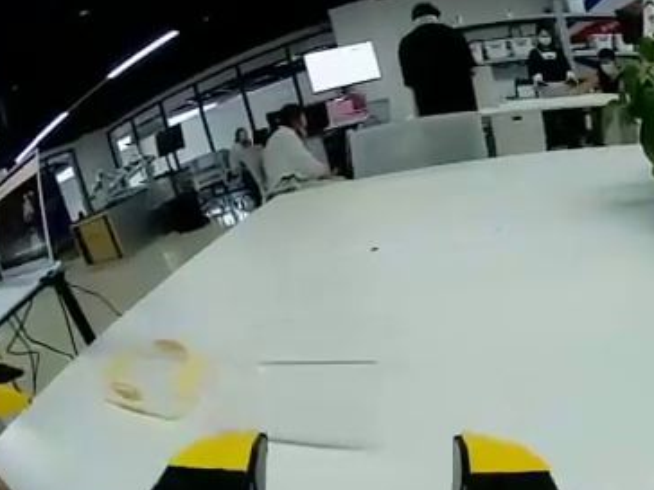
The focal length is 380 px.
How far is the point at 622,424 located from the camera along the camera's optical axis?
0.192 m

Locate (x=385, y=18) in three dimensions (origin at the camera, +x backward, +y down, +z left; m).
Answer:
(-4.516, -3.139, -0.749)

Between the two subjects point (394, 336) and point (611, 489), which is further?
point (394, 336)

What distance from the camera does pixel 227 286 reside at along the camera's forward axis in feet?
2.209

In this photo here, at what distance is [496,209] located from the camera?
660 mm

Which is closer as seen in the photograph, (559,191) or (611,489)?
(611,489)

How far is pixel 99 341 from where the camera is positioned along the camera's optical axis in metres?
0.603

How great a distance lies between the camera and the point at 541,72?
3293mm

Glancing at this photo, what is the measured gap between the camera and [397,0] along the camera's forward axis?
14.316 feet

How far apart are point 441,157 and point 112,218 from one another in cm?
468.0

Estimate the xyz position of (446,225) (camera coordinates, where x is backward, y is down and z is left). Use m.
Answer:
(-0.654, -0.036, -0.213)

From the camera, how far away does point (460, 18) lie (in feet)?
13.686

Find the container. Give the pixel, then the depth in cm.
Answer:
(155, 376), 44.7 cm

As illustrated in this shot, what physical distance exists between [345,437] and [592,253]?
392 mm

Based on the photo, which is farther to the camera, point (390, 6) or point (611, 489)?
point (390, 6)

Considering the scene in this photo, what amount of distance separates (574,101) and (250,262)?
2980mm

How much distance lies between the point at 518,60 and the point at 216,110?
4613mm

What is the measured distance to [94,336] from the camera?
2.816 ft
